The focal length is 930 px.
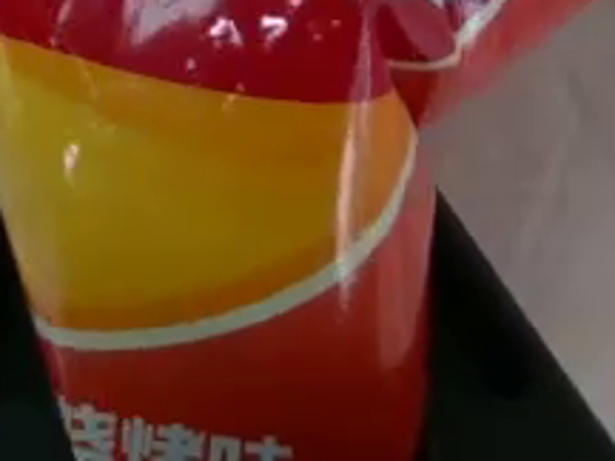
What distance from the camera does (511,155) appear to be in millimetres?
199

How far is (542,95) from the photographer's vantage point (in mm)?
200

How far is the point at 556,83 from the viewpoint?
200 mm

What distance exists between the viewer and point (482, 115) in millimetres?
201

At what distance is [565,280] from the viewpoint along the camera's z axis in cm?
19.3

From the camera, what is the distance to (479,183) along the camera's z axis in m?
0.199

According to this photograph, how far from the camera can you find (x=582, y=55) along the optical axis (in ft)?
0.655
